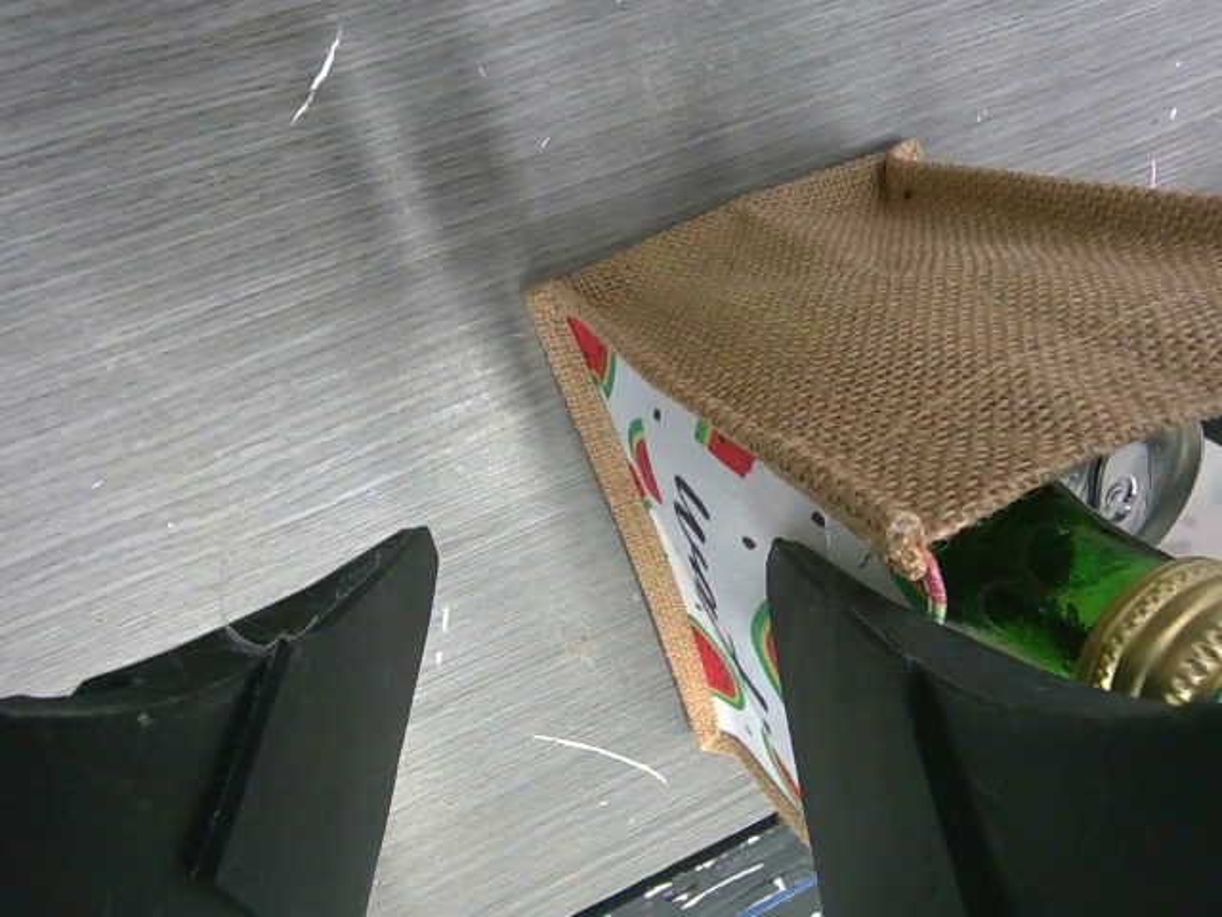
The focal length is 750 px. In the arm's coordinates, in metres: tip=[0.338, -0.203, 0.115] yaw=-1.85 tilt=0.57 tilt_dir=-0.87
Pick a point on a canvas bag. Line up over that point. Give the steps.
Canvas bag: at (867, 352)
Going straight down, the gripper lands at: (491, 389)
Error right in the image ≈ 0.058 m
Error up in the image ≈ 0.035 m
Image right, in the arm's axes = (cos(yaw), sin(yaw)) = (cos(-1.85), sin(-1.85)) = (-0.276, -0.961)
Image up, in the arm's axes = (-sin(yaw), cos(yaw)) = (0.961, -0.276)
Move = error right × image right + error up × image up = 0.058 × (-0.276, -0.961) + 0.035 × (0.961, -0.276) = (0.018, -0.065) m
Target = tip + move = (0.338, -0.203) + (0.018, -0.065) = (0.356, -0.268) m
Distance to move = √(0.018² + (-0.065)²) = 0.067 m
Lined up before the move (within 0.02 m)? 0.067 ≥ 0.02, so no
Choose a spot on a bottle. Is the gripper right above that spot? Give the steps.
Bottle: at (1054, 587)
Going straight down, the gripper lands at: (491, 389)
Error right in the image ≈ 0.063 m
Error up in the image ≈ 0.008 m (measured in the arm's xy plane; from this camera angle, the point appears below the landing spot)
Image right, in the arm's axes = (cos(yaw), sin(yaw)) = (cos(-1.85), sin(-1.85)) = (-0.276, -0.961)
Image up, in the arm's axes = (-sin(yaw), cos(yaw)) = (0.961, -0.276)
Move = error right × image right + error up × image up = 0.063 × (-0.276, -0.961) + 0.008 × (0.961, -0.276) = (-0.010, -0.063) m
Target = tip + move = (0.338, -0.203) + (-0.010, -0.063) = (0.328, -0.266) m
Distance to move = √((-0.010)² + (-0.063)²) = 0.064 m
Lined up (within 0.02 m)? 0.064 ≥ 0.02, so no
